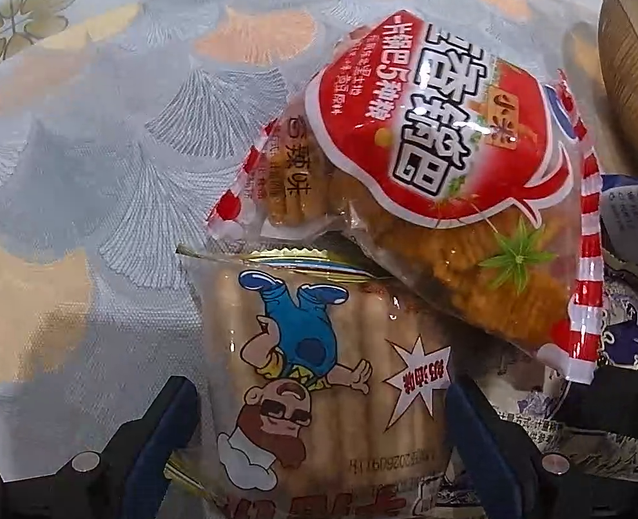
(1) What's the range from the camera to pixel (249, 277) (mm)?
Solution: approximately 98 mm
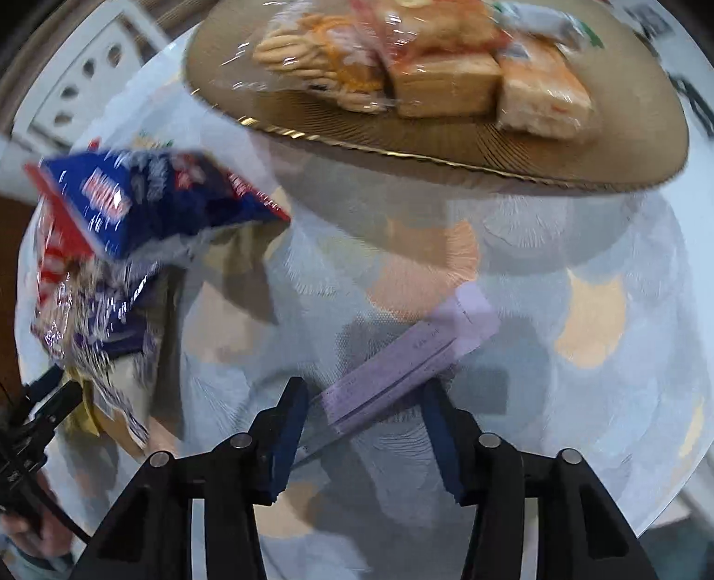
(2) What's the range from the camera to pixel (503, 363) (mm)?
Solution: approximately 107 mm
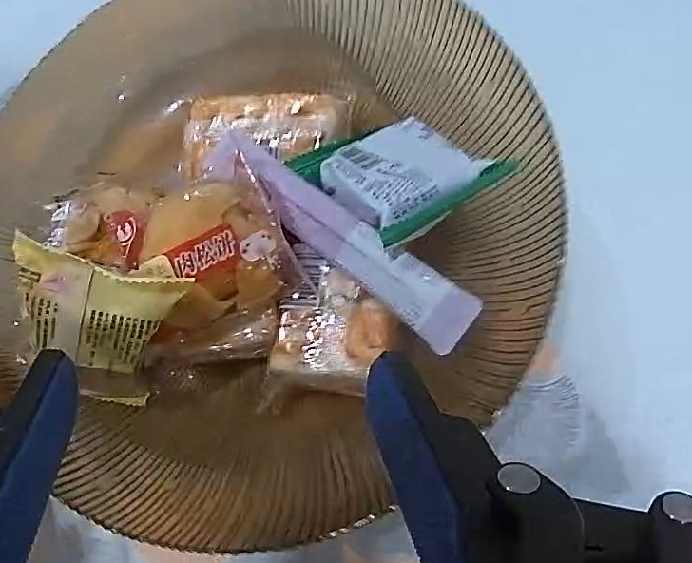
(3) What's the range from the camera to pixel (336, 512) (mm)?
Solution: approximately 191 mm
